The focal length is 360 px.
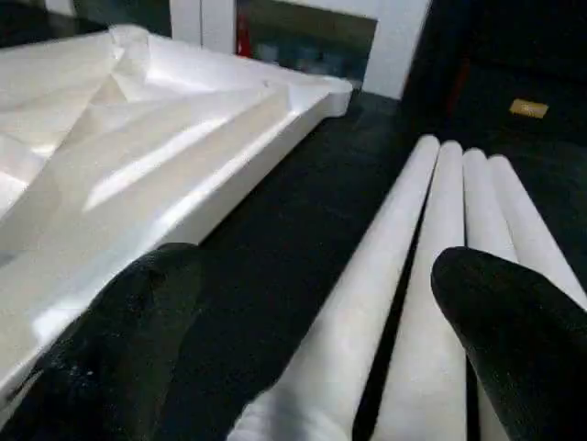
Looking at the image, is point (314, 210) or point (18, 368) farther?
point (314, 210)

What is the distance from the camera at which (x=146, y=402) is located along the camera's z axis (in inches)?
2.68

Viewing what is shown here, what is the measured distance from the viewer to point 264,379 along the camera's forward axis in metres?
0.191

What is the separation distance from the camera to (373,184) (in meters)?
0.359

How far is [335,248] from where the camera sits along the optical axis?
0.909ft

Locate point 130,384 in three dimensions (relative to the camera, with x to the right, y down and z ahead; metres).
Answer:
(-0.029, 0.028, 0.063)

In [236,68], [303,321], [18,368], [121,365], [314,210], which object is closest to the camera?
[121,365]

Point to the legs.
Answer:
(439, 239)

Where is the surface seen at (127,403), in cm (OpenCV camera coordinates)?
(-2.9, 3.1, 6.2)

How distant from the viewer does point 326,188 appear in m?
0.341

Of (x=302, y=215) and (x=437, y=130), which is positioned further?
(x=437, y=130)

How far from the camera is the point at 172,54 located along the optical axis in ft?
1.653

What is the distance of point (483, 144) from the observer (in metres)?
0.483

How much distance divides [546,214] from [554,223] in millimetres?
15

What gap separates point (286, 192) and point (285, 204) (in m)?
0.018

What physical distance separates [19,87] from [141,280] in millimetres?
427

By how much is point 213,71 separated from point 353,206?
30.0cm

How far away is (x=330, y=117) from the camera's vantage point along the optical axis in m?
0.479
